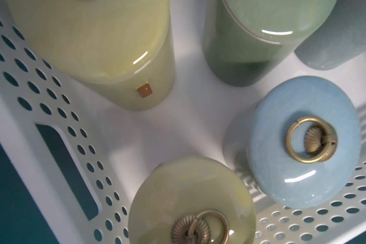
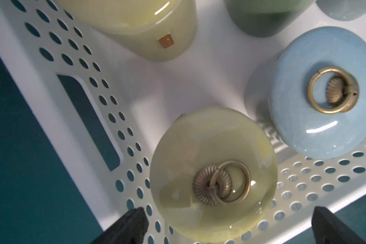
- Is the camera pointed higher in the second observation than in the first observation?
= no
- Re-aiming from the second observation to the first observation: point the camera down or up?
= up
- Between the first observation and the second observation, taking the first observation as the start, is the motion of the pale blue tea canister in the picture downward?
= no
